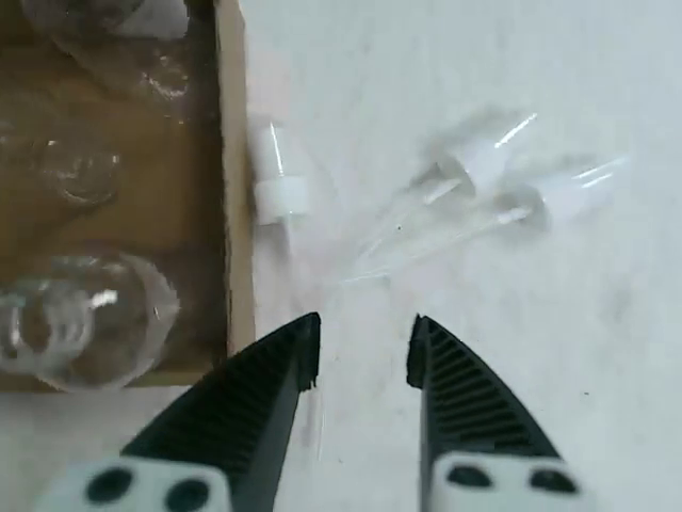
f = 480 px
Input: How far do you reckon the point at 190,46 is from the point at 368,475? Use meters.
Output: Approximately 0.212 m.
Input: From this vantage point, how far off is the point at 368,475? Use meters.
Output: Approximately 0.220 m.
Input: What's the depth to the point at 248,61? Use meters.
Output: Approximately 0.221 m.
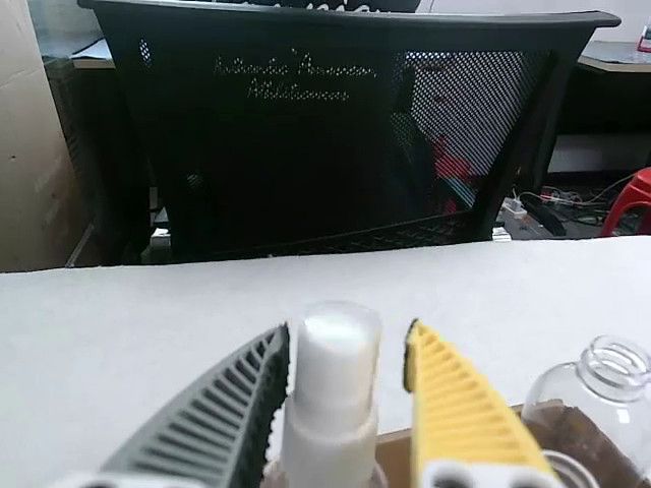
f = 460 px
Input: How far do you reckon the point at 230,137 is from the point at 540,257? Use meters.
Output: Approximately 0.324 m.
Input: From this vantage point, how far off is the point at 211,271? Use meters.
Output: Approximately 0.360 m.
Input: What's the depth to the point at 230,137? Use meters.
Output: Approximately 0.489 m.
